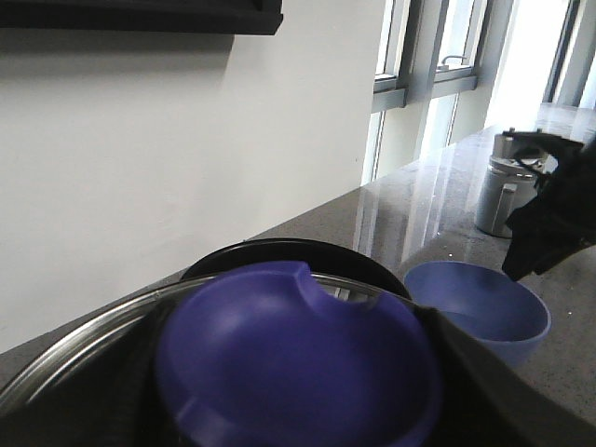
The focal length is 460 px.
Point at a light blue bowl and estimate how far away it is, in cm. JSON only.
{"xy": [487, 304], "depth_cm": 53.7}
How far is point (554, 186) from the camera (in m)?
0.442
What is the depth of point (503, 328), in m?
0.514
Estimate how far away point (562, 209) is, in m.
0.432
